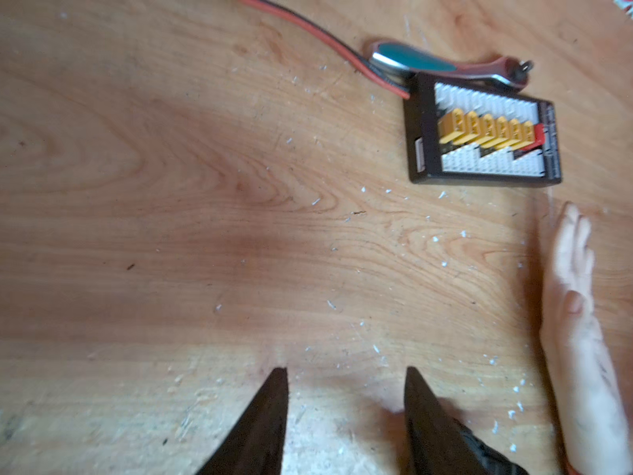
Between the spot at pixel [296, 228] and the spot at pixel [547, 82], the nearer to the camera turns out to be the spot at pixel [296, 228].
The distance from the camera to the spot at pixel [485, 331] is 191 millimeters.
The spot at pixel [496, 395] lies at roughly 190 millimeters from the camera.
